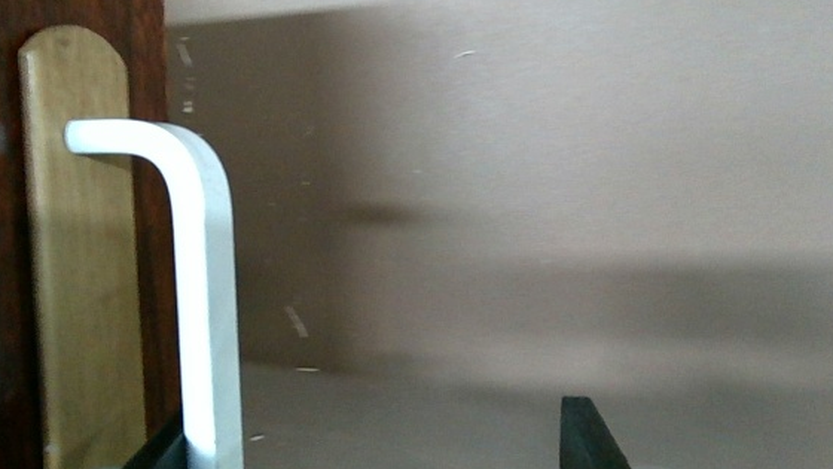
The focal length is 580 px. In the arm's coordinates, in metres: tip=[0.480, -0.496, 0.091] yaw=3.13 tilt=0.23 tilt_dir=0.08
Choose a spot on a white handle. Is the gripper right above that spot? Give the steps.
White handle: at (188, 163)
Where the gripper would land: (456, 306)
Offset right in the image ≈ -0.031 m
Offset up in the image ≈ 0.074 m
Image right, in the arm's axes = (cos(yaw), sin(yaw)) = (cos(3.13), sin(3.13)) = (-1.000, 0.012)
Image up, in the arm's axes = (-sin(yaw), cos(yaw)) = (-0.012, -1.000)
Move = offset right × image right + offset up × image up = -0.031 × (-1.000, 0.012) + 0.074 × (-0.012, -1.000) = (0.030, -0.074) m
Target = tip + move = (0.480, -0.496) + (0.030, -0.074) = (0.510, -0.570) m
Distance to move = √(0.030² + (-0.074)²) = 0.080 m
Lined up (within 0.02 m)? 0.080 ≥ 0.02, so no
